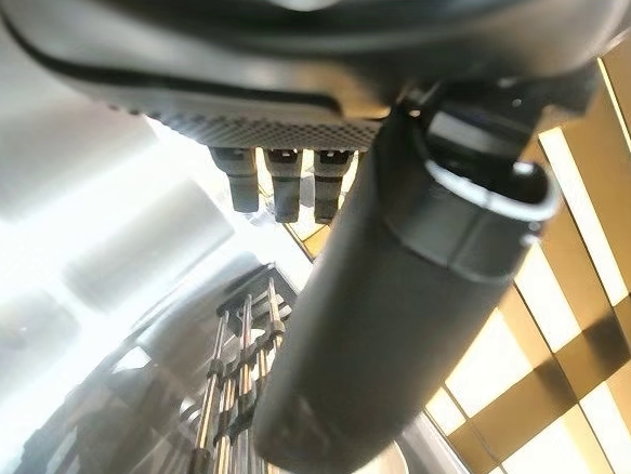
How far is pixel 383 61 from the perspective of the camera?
48mm

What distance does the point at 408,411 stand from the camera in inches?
2.58

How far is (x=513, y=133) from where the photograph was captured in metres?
0.05

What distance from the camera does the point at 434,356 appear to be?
0.06m

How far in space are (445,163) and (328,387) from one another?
48 mm

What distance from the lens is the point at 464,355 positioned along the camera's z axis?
0.06 m

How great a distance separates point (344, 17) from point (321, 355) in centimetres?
5.6

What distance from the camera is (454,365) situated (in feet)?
0.20

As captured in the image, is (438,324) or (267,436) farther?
(267,436)

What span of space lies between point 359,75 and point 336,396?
5.9 centimetres

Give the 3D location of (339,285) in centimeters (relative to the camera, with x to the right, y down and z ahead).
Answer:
(0.4, 0.9, 6.0)

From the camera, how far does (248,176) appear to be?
135 millimetres

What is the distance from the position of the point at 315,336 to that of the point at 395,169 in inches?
1.39

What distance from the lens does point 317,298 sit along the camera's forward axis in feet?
0.21

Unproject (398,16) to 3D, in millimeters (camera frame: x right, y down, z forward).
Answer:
(11, -28, 43)

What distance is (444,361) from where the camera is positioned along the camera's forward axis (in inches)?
2.37

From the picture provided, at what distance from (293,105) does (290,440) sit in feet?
0.24

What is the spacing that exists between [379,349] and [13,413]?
0.941ft

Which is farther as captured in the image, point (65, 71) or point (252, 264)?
point (252, 264)

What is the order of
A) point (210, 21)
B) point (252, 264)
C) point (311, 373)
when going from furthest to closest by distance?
point (252, 264), point (311, 373), point (210, 21)

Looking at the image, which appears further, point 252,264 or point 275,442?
point 252,264

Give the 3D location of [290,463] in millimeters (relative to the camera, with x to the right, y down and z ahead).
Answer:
(-6, 55, 78)

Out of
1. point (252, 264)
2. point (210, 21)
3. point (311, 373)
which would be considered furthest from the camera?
point (252, 264)
